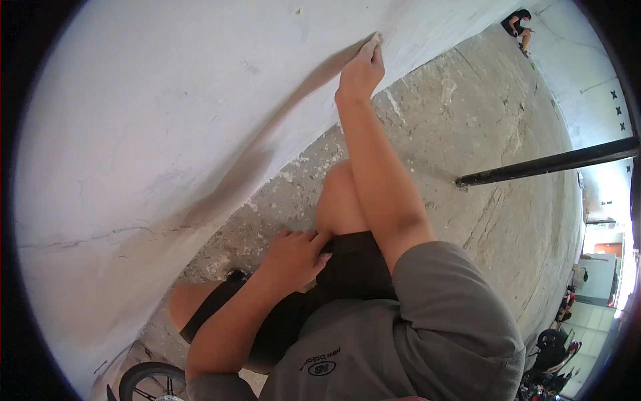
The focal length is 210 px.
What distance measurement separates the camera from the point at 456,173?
88.3 cm

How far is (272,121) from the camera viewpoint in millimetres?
324

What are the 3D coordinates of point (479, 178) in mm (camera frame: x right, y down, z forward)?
(635, -106, 716)

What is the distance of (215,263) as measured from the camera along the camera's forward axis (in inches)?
25.28

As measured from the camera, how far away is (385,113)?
819 mm

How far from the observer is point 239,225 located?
2.203 ft

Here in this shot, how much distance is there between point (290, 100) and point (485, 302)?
0.373 metres

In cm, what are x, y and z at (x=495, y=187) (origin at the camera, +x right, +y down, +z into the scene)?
(102.0, -10.0, 97.7)

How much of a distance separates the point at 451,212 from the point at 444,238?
132mm

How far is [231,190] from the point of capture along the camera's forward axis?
1.489 feet

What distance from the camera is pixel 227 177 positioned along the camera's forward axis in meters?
0.359

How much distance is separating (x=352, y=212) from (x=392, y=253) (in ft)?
0.329

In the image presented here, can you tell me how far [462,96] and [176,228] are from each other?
1.464m

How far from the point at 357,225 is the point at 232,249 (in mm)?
524

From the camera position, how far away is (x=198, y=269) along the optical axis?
2.043ft

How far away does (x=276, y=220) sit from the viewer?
2.312ft

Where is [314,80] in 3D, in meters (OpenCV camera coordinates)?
(-0.028, -0.202, 0.297)
